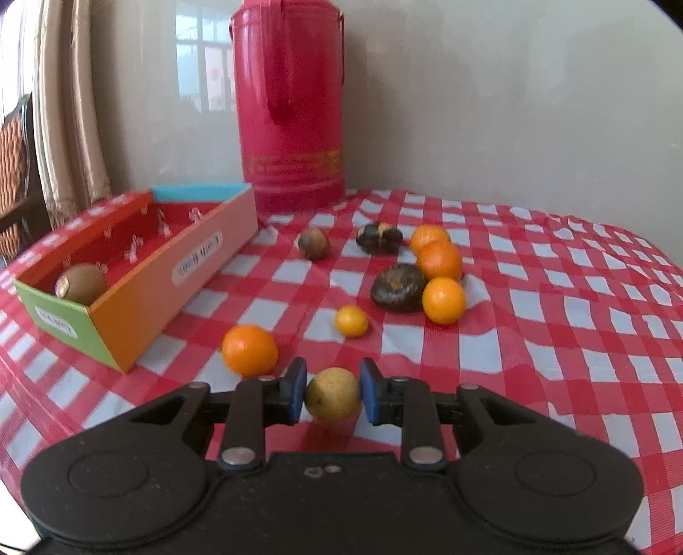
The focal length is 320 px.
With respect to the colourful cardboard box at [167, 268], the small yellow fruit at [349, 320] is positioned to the right in the frame.
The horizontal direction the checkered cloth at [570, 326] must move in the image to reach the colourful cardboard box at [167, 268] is left.
